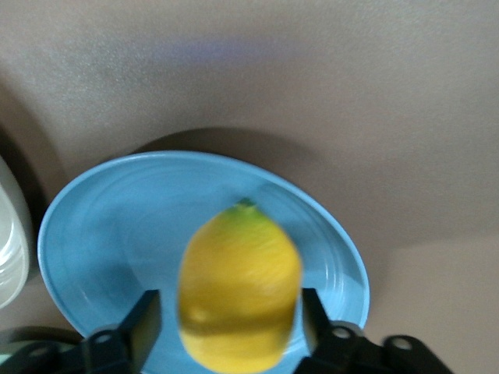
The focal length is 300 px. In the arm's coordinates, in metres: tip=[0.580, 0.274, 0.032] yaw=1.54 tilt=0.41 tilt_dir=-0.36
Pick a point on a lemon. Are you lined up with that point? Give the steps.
Lemon: at (240, 287)
Where the gripper would land: (231, 297)
Error right in the picture: about 0.008 m
Error up in the picture: about 0.027 m
Picture right, in the arm's axes = (cos(yaw), sin(yaw)) = (cos(1.54), sin(1.54)) = (0.031, 1.000)
Picture up, in the arm's axes = (-sin(yaw), cos(yaw)) = (-1.000, 0.031)
Move = error right * picture right + error up * picture up = 0.008 * (0.031, 1.000) + 0.027 * (-1.000, 0.031) = (-0.027, 0.009) m
Goal = tip + move = (0.580, 0.274) + (-0.027, 0.009) = (0.553, 0.283) m
Distance to move = sqrt((-0.027)^2 + 0.009^2) = 0.028 m
Lined up (within 0.02 m)? 0.028 >= 0.02, so no
